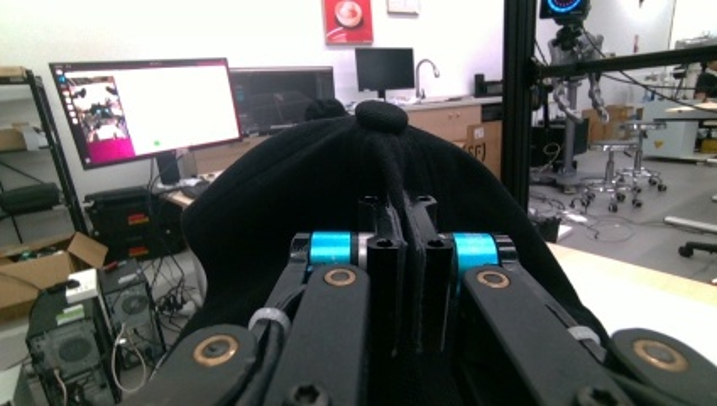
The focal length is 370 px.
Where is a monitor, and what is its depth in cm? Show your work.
Location: (146, 107)
Edges: (139, 62), (156, 153)
Size in the image = √((156 - 139)² + (153 - 62)²) = 93 px
Real size ≈ 34.3 cm
Depth = focal length × real size / size in the image = 370 × 34.3 / 93 = 136.5 cm
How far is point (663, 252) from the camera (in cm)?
207.1
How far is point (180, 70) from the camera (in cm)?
145.8
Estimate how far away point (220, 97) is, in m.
1.577
